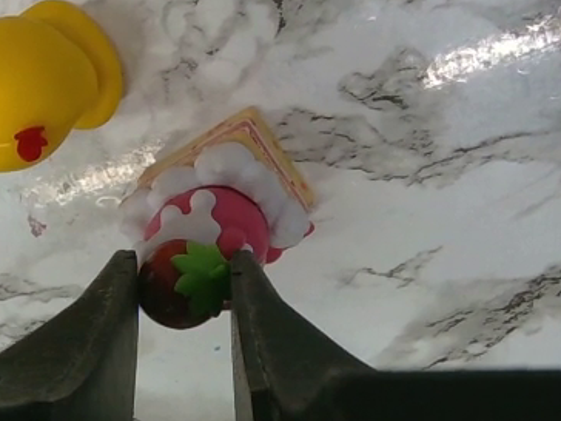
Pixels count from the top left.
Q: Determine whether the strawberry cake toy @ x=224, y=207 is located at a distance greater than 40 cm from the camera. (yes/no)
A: no
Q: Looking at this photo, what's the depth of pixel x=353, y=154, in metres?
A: 0.194 m
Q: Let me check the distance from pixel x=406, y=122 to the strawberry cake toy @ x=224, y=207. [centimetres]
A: 6.5 cm
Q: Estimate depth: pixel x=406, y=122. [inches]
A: 7.4 in
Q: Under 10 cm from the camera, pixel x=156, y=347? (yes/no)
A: no
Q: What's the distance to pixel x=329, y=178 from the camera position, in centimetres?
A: 19.8 cm
